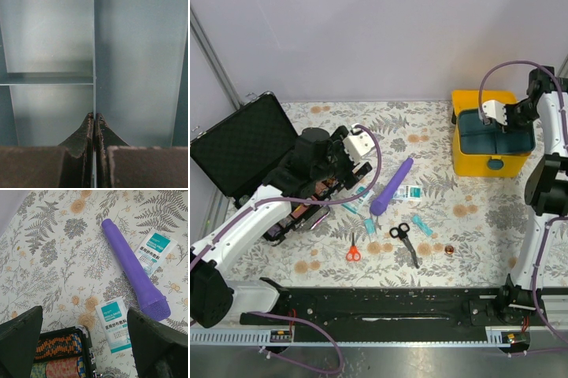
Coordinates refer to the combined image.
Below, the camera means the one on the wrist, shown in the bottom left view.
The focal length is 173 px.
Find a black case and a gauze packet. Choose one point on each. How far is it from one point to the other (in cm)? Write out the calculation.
Black case: at (88, 354), depth ≈ 31.7 cm
Gauze packet: at (113, 324), depth ≈ 34.5 cm
Offset across the image ≈ 7.0 cm
Depth offset = 34.5 - 31.7 = 2.8 cm
Straight-line distance = √(offset across the image² + depth offset²) = √(7.0² + 2.8²) = 7.5 cm
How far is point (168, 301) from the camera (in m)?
0.322
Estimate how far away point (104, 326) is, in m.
0.352
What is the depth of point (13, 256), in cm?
48.1
